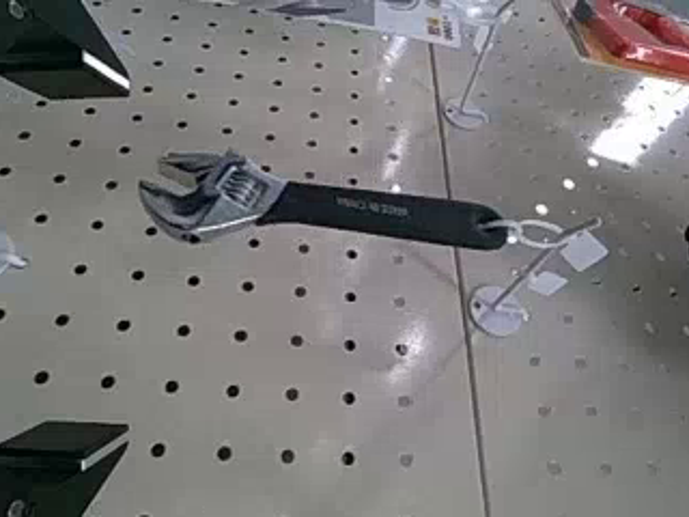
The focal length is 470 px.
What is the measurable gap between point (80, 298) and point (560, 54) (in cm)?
46.3

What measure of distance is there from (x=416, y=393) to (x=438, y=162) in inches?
6.80

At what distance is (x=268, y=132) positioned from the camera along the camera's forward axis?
1.059ft

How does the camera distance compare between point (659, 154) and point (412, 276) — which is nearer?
point (412, 276)

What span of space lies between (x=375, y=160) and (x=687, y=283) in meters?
0.239

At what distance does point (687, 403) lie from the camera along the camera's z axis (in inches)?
10.76

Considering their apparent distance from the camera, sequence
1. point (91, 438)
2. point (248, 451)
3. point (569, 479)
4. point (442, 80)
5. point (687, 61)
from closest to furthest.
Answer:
point (91, 438)
point (248, 451)
point (569, 479)
point (687, 61)
point (442, 80)

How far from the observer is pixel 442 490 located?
223mm

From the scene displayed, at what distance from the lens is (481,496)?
0.736 feet

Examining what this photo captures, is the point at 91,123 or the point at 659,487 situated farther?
the point at 91,123

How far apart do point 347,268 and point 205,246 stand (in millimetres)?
83

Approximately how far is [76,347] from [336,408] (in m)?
0.130

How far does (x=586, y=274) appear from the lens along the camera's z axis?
311 millimetres

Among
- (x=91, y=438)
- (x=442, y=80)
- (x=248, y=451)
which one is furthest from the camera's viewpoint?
(x=442, y=80)

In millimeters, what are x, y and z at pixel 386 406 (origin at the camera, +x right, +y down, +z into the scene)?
(22, 76, 239)

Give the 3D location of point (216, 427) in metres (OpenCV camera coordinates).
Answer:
(-0.060, 0.079, 0.219)

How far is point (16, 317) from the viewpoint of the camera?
227mm

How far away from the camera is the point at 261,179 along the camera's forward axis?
0.185 m

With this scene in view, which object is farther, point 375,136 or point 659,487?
point 375,136

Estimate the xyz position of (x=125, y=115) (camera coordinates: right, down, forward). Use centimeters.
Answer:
(-14.3, -9.4, 30.7)

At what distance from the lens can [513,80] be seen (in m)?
0.413

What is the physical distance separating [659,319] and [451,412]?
0.555ft

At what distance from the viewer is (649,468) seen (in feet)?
0.815
